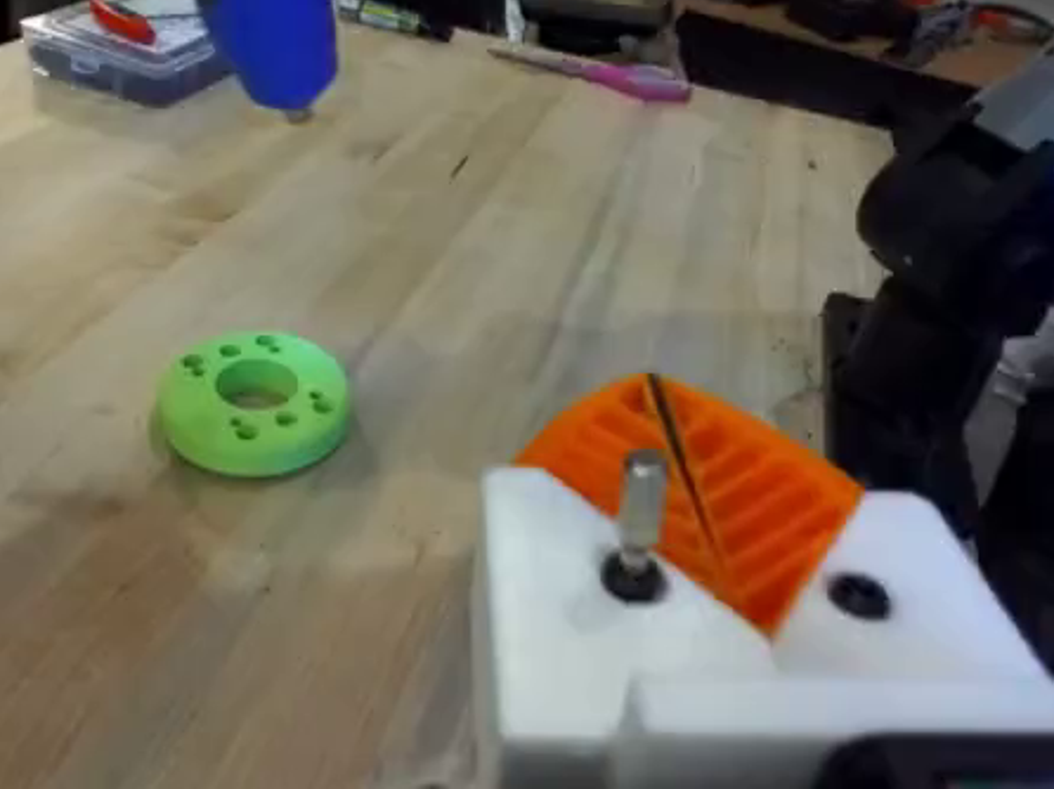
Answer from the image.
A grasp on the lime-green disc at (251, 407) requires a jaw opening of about 0.084 m.
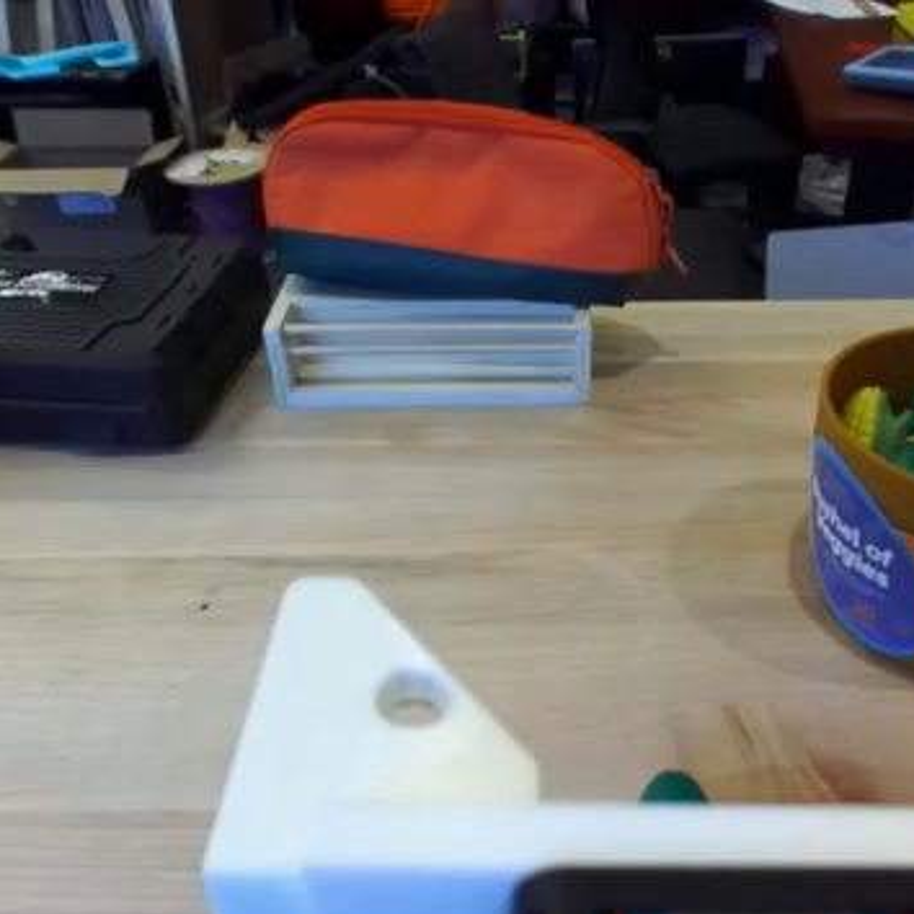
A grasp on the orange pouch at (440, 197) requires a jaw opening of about 0.103 m.
